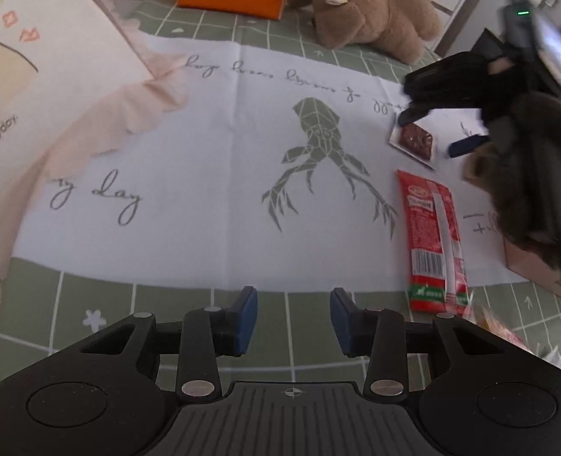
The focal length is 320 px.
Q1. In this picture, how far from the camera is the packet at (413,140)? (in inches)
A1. 12.5 in

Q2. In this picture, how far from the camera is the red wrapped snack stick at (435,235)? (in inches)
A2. 9.7 in

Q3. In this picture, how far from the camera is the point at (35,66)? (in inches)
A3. 5.8 in

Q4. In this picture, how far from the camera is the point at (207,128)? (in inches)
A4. 10.0 in

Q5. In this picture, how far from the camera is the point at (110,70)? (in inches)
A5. 8.2 in

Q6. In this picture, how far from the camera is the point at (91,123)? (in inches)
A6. 8.0 in

